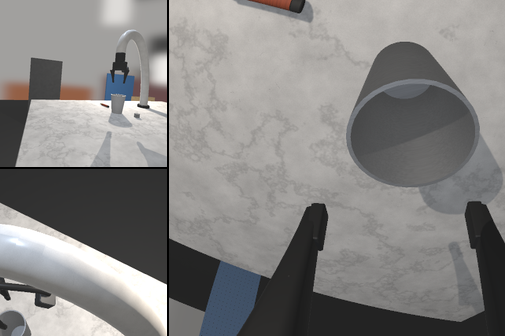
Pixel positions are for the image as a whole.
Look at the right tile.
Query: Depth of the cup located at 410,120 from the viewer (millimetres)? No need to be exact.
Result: Approximately 261 millimetres.
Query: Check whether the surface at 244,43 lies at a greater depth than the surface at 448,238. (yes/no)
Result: no
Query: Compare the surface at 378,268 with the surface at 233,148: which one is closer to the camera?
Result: The surface at 233,148 sits closer.
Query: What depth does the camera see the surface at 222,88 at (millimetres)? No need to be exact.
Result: Maybe 304 millimetres.
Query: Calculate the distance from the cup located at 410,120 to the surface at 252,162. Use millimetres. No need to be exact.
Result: I'd say 210 millimetres.
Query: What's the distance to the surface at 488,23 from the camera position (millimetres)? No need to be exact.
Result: Depth: 221 millimetres.
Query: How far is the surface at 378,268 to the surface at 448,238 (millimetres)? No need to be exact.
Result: 146 millimetres or so.
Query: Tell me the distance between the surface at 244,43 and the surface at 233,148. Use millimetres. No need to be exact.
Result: Somewhere around 138 millimetres.
